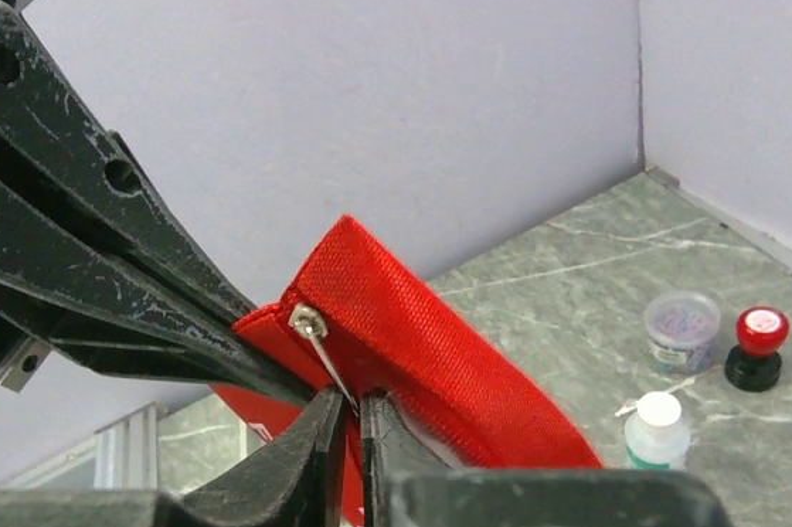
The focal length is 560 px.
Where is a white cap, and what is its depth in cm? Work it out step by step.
Pixel: (659, 407)
Edges: (658, 391), (658, 427)
Apparent span = 427 - 391 = 36 px
Physical span ≈ 2.7 cm
Depth = focal length * physical span / apparent span = 560 * 2.7 / 36 = 42.0 cm
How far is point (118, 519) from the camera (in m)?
0.03
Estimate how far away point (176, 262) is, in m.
0.14
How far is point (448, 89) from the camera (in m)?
0.59
